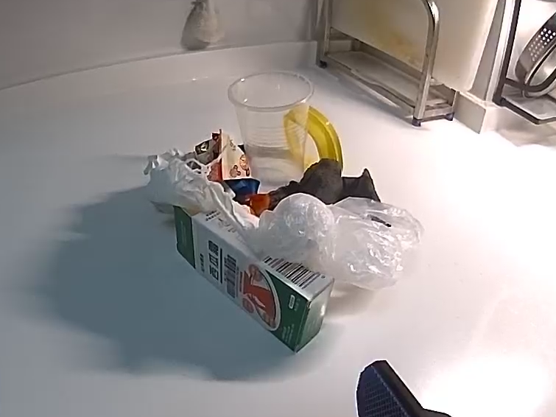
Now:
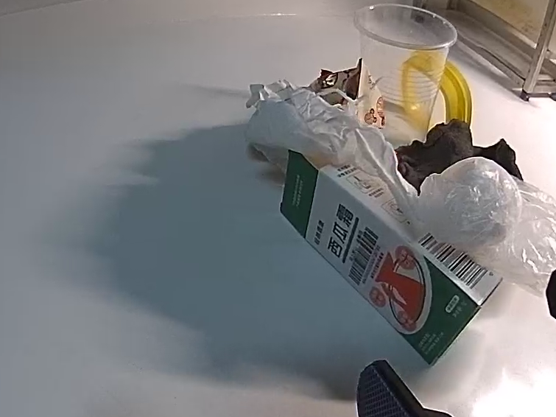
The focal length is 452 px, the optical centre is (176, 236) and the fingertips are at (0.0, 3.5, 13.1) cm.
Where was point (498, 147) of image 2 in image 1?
[362, 176]
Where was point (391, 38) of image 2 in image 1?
[255, 104]
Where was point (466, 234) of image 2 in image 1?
[285, 250]
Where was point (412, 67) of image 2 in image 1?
[290, 119]
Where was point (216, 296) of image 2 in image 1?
[129, 317]
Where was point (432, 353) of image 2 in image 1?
[293, 342]
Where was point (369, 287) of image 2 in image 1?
[241, 299]
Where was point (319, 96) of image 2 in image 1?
[185, 163]
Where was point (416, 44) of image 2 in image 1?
[277, 105]
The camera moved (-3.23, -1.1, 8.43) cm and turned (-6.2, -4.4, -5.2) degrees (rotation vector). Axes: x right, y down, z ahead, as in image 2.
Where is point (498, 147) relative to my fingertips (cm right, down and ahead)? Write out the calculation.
In image 1: (362, 176)
Lens distortion: too large to triangulate
Depth by eye ≈ 23.9 cm
Right of the camera ≈ 21.2 cm
Down from the camera ≈ -5.9 cm
Offset = (right, down, depth) − fingertips = (21.2, -5.9, 23.9) − (0.0, 3.5, 13.1) = (21.2, -9.4, 10.8) cm
Is that point where the fingertips would close? no
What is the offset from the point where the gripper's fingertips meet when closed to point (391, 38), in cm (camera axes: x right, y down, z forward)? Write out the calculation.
In image 1: (255, 104)
Lens distortion: too large to triangulate
Depth by eye ≈ 23.5 cm
Right of the camera ≈ 13.1 cm
Down from the camera ≈ -12.1 cm
Offset = (right, down, depth) − fingertips = (13.1, -12.1, 23.5) − (0.0, 3.5, 13.1) = (13.1, -15.6, 10.4) cm
Is that point where the fingertips would close? no
